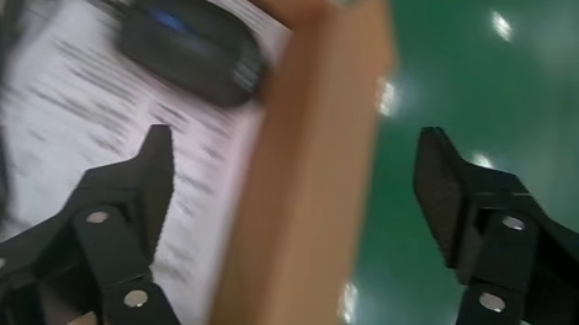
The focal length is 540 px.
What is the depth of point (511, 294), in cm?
9.1
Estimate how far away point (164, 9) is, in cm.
27.9
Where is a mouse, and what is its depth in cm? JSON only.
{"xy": [185, 38], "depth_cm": 28.4}
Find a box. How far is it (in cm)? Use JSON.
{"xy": [280, 190], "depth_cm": 29.6}
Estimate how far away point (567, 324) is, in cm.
10.5
